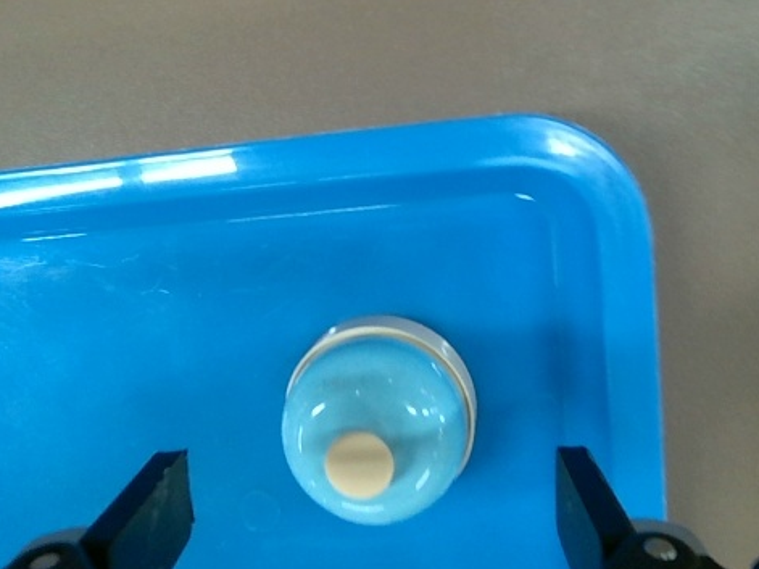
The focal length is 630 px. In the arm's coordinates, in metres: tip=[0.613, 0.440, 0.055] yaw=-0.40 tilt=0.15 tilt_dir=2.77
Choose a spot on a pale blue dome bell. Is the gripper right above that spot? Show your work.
Pale blue dome bell: pixel (382, 400)
Spot straight below the gripper: (380, 441)
Offset right in the image ≈ -0.001 m
Offset up in the image ≈ 0.008 m
Image right, in the arm's axes = (cos(yaw), sin(yaw)) = (cos(-0.40), sin(-0.40)) = (0.921, -0.389)
Image up, in the arm's axes = (-sin(yaw), cos(yaw)) = (0.389, 0.921)
Move = offset right × image right + offset up × image up = -0.001 × (0.921, -0.389) + 0.008 × (0.389, 0.921) = (0.002, 0.008) m
Goal = tip + move = (0.613, 0.440) + (0.002, 0.008) = (0.615, 0.448) m
Distance to move = √(0.002² + 0.008²) = 0.008 m
Lined up (within 0.02 m)? 0.008 < 0.02, so yes
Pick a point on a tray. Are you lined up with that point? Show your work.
Tray: pixel (99, 315)
Spot straight below the gripper: (380, 441)
Offset right in the image ≈ -0.112 m
Offset up in the image ≈ 0.022 m
Image right, in the arm's axes = (cos(yaw), sin(yaw)) = (cos(-0.40), sin(-0.40)) = (0.921, -0.389)
Image up, in the arm's axes = (-sin(yaw), cos(yaw)) = (0.389, 0.921)
Move = offset right × image right + offset up × image up = -0.112 × (0.921, -0.389) + 0.022 × (0.389, 0.921) = (-0.095, 0.064) m
Goal = tip + move = (0.613, 0.440) + (-0.095, 0.064) = (0.518, 0.504) m
Distance to move = √((-0.095)² + 0.064²) = 0.115 m
Lined up (within 0.02 m)? 0.115 ≥ 0.02, so no
